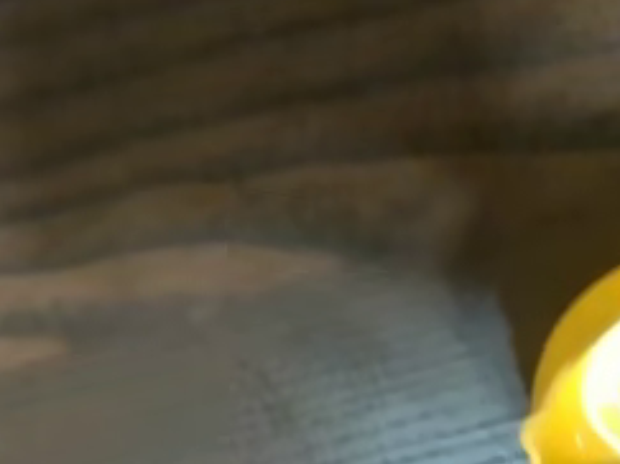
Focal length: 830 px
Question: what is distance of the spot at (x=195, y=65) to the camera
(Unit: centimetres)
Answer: About 16.4 centimetres.

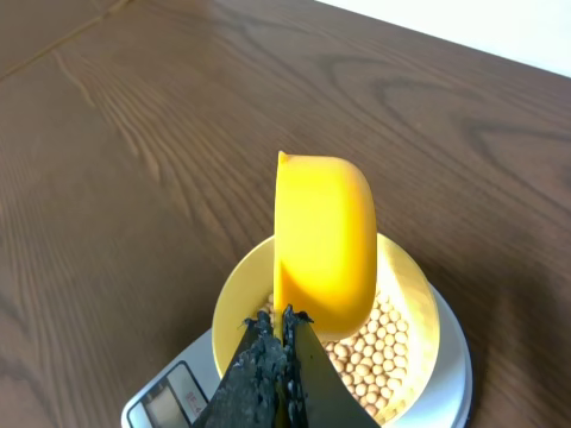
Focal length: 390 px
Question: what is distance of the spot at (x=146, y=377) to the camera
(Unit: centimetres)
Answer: About 29.3 centimetres.

